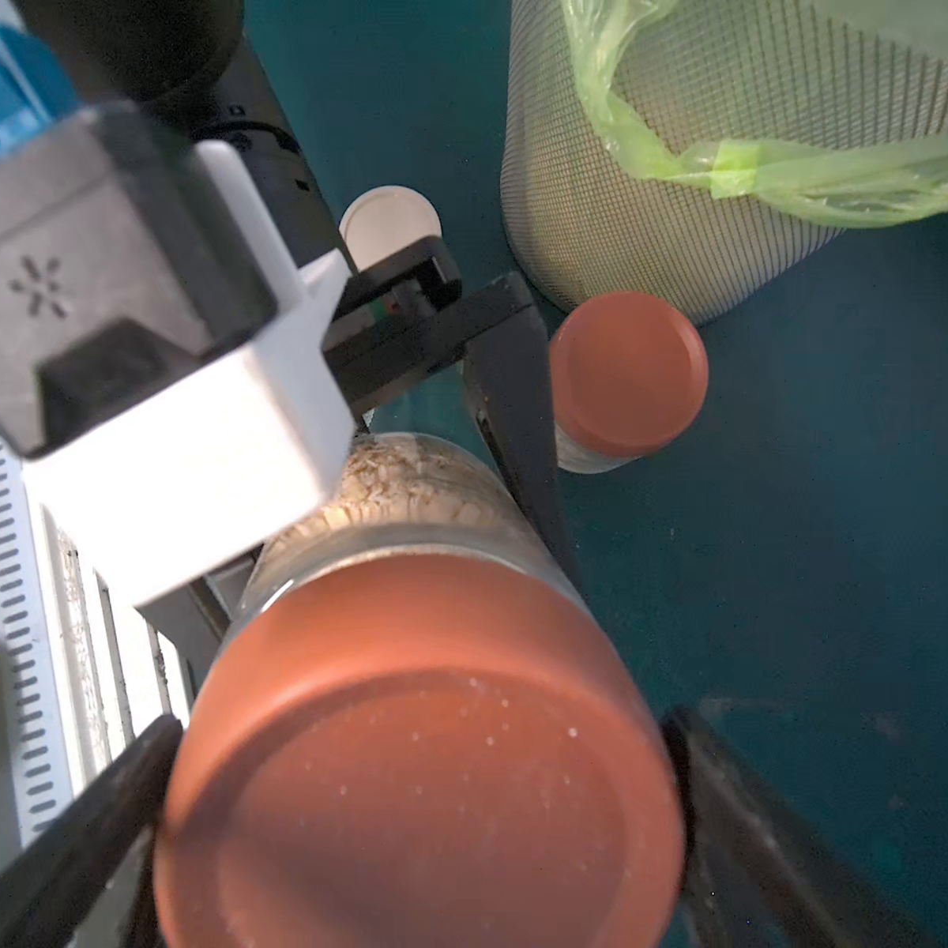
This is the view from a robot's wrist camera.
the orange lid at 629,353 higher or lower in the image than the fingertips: Higher.
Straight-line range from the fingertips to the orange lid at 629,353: 0.242 m.
